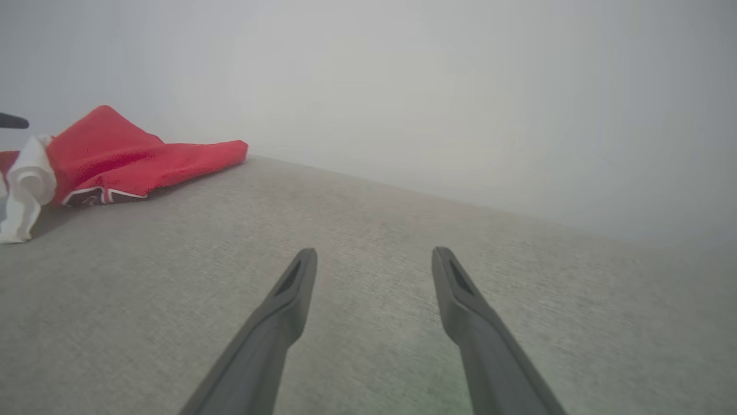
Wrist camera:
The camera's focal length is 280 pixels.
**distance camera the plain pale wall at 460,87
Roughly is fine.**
40 cm.

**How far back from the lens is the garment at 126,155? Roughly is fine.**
30 cm.

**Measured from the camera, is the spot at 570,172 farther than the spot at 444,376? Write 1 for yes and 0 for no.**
1

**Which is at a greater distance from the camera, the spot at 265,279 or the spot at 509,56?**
The spot at 509,56.

